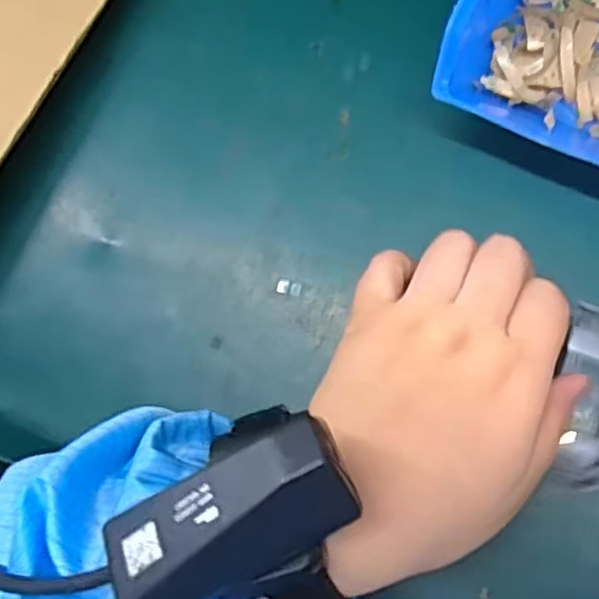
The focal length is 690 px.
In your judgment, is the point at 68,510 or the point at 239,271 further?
the point at 239,271

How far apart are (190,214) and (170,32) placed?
0.306 ft

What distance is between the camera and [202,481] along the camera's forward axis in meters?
0.210

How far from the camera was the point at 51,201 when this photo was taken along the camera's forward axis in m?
0.358

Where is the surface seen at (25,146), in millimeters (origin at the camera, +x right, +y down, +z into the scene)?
(-124, -72, 347)

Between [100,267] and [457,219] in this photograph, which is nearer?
[457,219]

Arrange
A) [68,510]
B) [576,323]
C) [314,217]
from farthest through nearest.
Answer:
[314,217] > [576,323] > [68,510]

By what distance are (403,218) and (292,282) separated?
2.34 inches

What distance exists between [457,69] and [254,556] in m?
0.204

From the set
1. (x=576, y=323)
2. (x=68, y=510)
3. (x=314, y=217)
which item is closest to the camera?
(x=68, y=510)

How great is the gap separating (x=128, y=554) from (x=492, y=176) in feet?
0.706

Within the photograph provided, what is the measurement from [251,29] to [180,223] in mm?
103

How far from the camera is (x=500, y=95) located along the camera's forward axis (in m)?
0.311

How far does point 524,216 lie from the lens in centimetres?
30.9

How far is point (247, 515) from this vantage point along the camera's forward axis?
7.74 inches

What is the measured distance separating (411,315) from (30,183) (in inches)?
7.86

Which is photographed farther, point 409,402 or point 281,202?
point 281,202

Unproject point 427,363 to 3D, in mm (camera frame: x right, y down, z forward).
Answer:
(47, 23, 247)

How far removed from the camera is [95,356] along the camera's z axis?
0.342m

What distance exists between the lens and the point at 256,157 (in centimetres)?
33.6

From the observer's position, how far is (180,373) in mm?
331

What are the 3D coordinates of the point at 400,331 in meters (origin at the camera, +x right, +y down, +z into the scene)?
(0.038, 0.012, 0.256)

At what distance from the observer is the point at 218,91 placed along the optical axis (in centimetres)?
34.3
